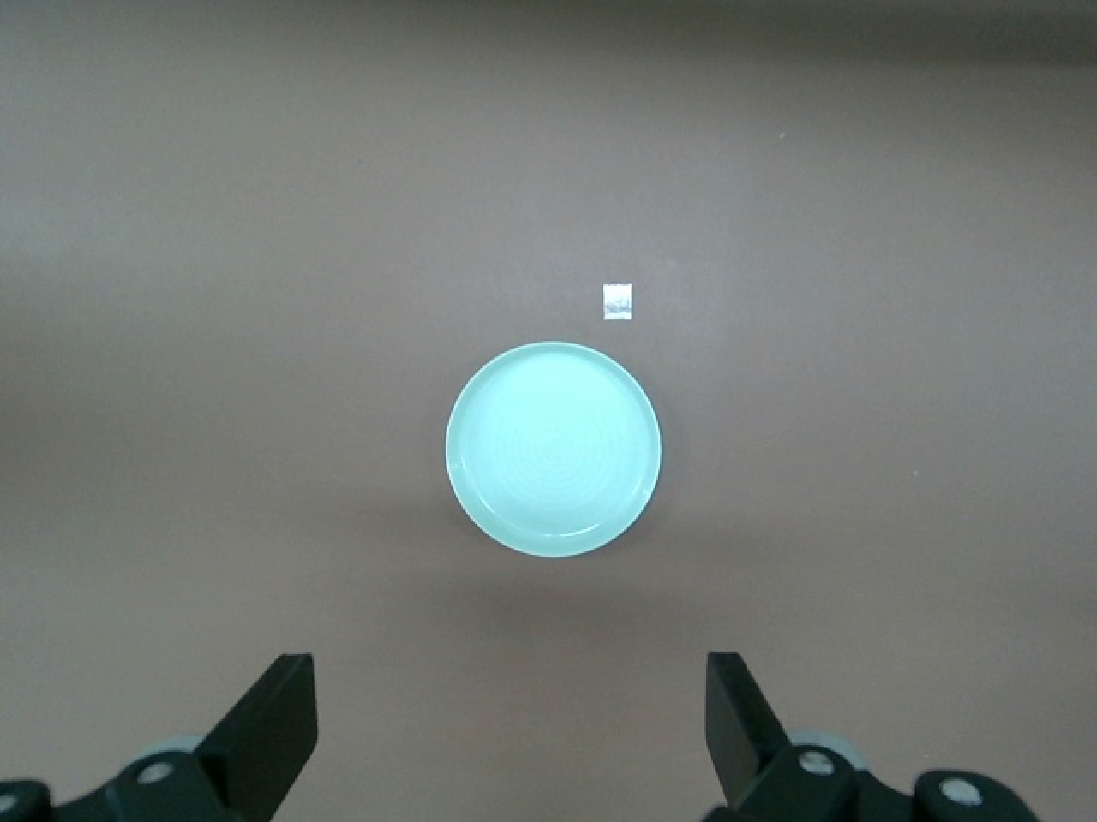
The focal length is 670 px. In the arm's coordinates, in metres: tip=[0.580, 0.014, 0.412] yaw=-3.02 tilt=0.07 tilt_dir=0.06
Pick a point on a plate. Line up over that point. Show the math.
Plate: at (554, 444)
Spot straight below the gripper: (576, 449)
Gap right in the picture ≈ -0.020 m
Gap up in the picture ≈ 0.004 m
Picture right, in the arm's axes = (cos(yaw), sin(yaw)) = (cos(-3.02), sin(-3.02)) = (-0.993, -0.121)
Picture up, in the arm's axes = (-sin(yaw), cos(yaw)) = (0.121, -0.993)
Move = gap right × picture right + gap up × picture up = -0.020 × (-0.993, -0.121) + 0.004 × (0.121, -0.993) = (0.020, -0.002) m
Target = tip + move = (0.580, 0.014) + (0.020, -0.002) = (0.600, 0.012) m
Distance to move = √(0.020² + (-0.002)²) = 0.02010 m
Lined up before moving (within 0.02 m)? 0.02010 ≥ 0.02, so no
